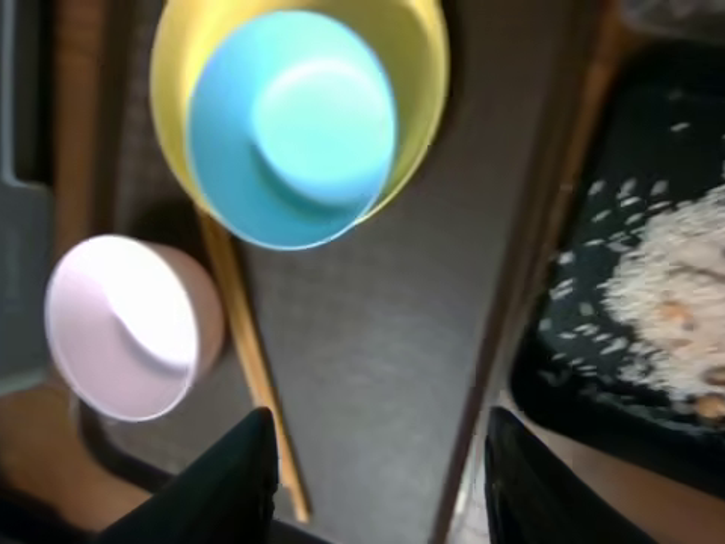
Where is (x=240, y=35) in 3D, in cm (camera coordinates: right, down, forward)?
(-6.2, -12.0, 24.9)

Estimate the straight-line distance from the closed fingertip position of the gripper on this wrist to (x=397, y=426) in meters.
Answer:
0.224

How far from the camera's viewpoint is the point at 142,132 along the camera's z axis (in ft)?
1.110

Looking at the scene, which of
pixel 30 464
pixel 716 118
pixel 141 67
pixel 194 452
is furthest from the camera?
pixel 30 464

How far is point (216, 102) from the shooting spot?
0.895 feet

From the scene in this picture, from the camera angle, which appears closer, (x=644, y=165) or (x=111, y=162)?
(x=644, y=165)

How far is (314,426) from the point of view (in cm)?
32.9

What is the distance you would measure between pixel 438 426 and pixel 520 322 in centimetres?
8.3

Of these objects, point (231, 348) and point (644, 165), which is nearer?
point (644, 165)

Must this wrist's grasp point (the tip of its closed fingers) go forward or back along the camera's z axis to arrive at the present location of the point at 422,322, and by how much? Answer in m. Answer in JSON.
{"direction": "forward", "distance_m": 0.198}

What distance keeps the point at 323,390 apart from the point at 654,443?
7.58 inches

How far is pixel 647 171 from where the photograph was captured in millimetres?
242

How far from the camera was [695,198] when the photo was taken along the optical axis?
236 mm

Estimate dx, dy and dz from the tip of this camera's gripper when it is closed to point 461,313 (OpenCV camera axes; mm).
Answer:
(56, -10, 190)

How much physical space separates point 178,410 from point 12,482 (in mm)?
212

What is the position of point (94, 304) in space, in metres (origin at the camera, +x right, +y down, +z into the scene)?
(-0.186, 0.023, 0.344)

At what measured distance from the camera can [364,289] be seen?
0.302 meters

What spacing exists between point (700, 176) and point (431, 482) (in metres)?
0.229

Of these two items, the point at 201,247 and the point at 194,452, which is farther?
the point at 194,452

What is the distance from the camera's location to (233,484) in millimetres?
67

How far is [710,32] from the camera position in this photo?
0.222 metres

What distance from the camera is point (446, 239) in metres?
0.281

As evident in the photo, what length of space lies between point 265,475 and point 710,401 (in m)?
0.263

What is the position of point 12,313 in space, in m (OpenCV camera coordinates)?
(-0.261, 0.031, 0.370)

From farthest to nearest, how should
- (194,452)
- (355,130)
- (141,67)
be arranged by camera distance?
(194,452) > (141,67) > (355,130)

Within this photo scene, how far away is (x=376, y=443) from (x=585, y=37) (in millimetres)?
261

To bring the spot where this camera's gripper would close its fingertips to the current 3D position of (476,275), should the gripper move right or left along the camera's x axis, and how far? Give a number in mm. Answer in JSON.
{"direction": "right", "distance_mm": 63}
